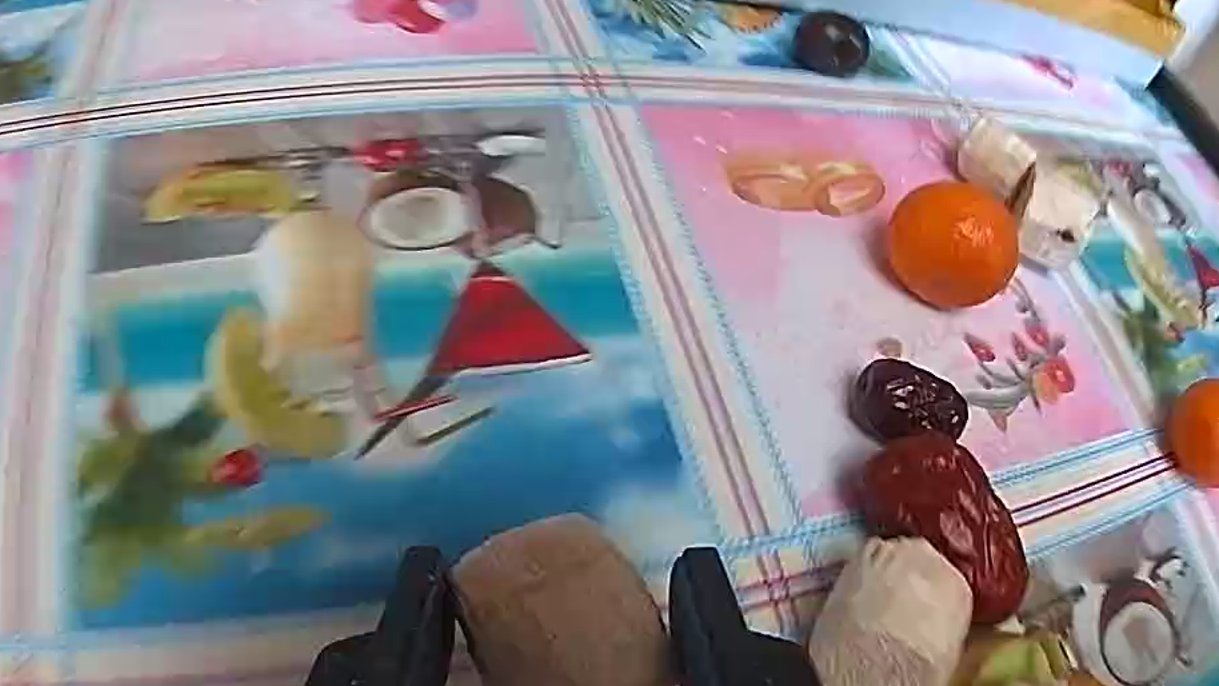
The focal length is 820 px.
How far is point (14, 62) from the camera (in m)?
0.198
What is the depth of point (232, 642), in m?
0.128
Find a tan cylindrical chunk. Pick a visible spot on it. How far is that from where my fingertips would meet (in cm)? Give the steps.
Where the fingertips would meet: at (561, 569), depth: about 13.1 cm
Tan cylindrical chunk: at (563, 631), depth: about 11.0 cm
Forward = object depth - fingertip depth = 11.0 - 13.1 = -2.1 cm
Right of the fingertips: about 0.0 cm
Down from the fingertips: about 0.4 cm
Straight-line distance = sqrt(forward^2 + right^2 + down^2) = sqrt((-2.1)^2 + 0.0^2 + 0.4^2) = 2.1 cm
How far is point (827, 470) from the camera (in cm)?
17.2
